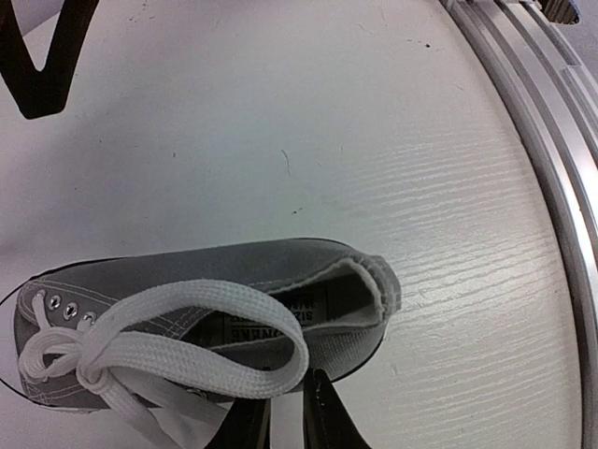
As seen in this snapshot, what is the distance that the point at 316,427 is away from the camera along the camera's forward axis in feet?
0.201

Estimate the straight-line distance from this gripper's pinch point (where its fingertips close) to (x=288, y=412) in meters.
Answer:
0.060

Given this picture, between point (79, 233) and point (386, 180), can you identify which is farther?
point (79, 233)

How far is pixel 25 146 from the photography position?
0.239 meters

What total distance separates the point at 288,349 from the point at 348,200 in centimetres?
9.4

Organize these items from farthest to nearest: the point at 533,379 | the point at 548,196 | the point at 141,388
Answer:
the point at 548,196, the point at 533,379, the point at 141,388

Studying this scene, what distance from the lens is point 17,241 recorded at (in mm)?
201

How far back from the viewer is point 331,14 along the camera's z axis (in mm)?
217

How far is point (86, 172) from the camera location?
0.676 feet

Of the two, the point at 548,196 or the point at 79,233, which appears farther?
the point at 79,233

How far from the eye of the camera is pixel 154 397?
92 millimetres

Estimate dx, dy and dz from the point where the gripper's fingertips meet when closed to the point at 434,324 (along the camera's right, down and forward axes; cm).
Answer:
(6.9, -0.1, 4.4)

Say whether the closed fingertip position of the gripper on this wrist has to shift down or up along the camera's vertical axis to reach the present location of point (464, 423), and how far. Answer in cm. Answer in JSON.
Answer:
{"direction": "down", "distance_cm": 4.9}

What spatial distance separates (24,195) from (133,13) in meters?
0.225

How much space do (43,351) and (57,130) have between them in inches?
8.69

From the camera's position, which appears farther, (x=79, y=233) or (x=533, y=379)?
(x=79, y=233)

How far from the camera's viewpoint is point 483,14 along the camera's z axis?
7.23 inches

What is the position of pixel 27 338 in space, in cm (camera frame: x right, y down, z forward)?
(-14.2, 6.4, 12.2)

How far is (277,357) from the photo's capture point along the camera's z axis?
0.094 m

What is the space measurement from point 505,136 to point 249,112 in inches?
6.47

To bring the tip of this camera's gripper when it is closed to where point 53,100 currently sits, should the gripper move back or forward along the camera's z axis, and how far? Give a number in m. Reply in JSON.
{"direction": "back", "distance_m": 0.017}

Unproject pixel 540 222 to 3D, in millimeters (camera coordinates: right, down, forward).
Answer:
(142, 2, 142)

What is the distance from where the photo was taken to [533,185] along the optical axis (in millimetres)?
149

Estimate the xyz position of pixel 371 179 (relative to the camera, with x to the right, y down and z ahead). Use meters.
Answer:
(0.043, -0.021, 0.167)

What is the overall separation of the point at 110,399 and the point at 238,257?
70mm

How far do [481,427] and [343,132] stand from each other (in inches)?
7.07

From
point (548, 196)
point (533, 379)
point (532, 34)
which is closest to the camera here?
point (533, 379)
